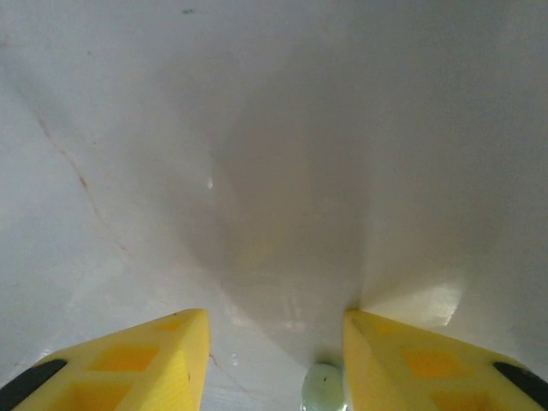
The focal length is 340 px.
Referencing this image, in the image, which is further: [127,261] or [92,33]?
[127,261]

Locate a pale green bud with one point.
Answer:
(324, 390)

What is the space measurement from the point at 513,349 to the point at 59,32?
11.9 cm

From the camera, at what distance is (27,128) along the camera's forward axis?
0.08m

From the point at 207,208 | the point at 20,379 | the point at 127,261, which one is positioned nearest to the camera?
the point at 20,379

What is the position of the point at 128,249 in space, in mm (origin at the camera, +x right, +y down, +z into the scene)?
(-43, 13, 100)

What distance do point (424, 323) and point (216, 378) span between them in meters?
0.09

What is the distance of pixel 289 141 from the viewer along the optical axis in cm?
6.4

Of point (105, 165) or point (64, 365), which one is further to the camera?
point (105, 165)

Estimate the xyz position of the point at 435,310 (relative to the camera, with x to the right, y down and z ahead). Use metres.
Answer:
(0.038, 0.025, 0.078)

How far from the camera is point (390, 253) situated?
7.2 centimetres

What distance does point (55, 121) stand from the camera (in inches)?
3.08

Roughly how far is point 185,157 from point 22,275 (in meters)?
0.11

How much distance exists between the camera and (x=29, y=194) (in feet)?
0.32

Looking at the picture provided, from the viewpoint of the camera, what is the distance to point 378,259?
7.4 cm

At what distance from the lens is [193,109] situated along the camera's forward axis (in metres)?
0.07

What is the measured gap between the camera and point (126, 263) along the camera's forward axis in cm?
10.5

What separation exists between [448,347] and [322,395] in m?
0.04
